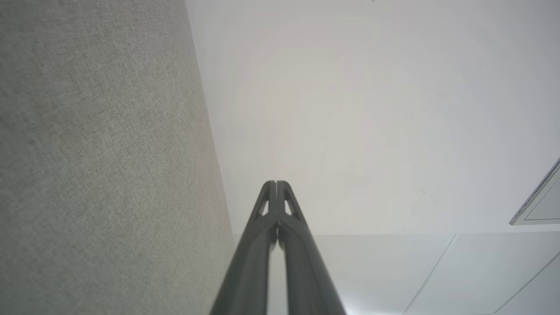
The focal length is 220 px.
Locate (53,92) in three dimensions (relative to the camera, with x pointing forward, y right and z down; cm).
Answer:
(12.1, -13.5, -3.6)

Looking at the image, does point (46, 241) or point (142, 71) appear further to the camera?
point (142, 71)

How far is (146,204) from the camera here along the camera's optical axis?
198 mm

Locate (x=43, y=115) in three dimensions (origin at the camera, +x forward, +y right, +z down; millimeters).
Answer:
(117, -135, -21)

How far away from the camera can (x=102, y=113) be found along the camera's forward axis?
154 mm

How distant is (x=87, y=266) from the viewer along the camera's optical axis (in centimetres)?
14.2

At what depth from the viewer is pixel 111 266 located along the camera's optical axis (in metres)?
0.160

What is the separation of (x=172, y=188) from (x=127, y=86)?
0.379 ft

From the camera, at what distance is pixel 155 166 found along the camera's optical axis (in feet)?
0.698

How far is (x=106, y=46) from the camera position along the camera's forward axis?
158 millimetres

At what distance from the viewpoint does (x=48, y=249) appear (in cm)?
11.9

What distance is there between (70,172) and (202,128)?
20.2 cm

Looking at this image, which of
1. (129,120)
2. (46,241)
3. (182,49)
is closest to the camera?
(46,241)

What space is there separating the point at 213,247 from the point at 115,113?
275mm

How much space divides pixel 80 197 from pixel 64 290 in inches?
2.33

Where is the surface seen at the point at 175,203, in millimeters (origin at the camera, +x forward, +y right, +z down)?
(246, -118, 59)

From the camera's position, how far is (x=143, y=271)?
19.3 centimetres

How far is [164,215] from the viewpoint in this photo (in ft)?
0.740

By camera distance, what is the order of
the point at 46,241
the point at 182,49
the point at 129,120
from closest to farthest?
the point at 46,241, the point at 129,120, the point at 182,49

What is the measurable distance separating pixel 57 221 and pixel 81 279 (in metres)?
0.046

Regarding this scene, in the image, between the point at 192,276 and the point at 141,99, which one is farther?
the point at 192,276

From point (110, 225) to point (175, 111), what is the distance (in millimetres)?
139
